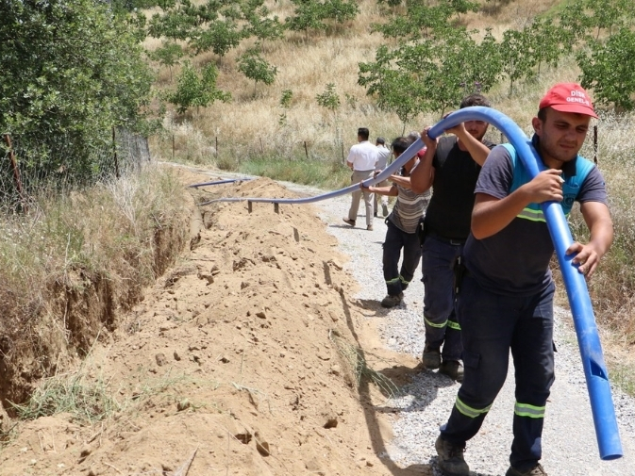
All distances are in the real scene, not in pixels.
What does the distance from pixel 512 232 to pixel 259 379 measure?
6.85 ft

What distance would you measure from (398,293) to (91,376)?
339cm

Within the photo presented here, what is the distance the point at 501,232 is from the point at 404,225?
3.42 metres

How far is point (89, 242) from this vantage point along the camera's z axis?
6890 mm

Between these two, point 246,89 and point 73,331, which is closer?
point 73,331

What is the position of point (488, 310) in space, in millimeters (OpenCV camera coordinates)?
(911, 388, 3669)

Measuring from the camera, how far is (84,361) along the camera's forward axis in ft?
19.1

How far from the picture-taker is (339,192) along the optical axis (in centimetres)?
748

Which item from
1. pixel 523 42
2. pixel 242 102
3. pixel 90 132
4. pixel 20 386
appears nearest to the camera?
pixel 20 386

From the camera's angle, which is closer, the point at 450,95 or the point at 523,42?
the point at 450,95

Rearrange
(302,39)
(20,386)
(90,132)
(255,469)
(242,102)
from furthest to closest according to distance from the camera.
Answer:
(302,39) > (242,102) > (90,132) > (20,386) > (255,469)

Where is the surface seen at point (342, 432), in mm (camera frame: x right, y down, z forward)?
(166, 1313, 4693)

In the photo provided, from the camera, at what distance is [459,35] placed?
98.6ft

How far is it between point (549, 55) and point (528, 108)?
6421 mm

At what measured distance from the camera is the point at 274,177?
2058cm

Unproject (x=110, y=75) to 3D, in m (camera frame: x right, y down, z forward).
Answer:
(-3.03, -2.38, 10.35)

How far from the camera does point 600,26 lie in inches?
1331

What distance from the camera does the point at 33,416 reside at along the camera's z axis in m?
5.20

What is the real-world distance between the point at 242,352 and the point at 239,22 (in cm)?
5070

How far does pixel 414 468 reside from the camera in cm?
435

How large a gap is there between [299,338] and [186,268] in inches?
104

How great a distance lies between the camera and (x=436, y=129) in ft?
15.6

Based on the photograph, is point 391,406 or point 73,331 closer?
point 391,406
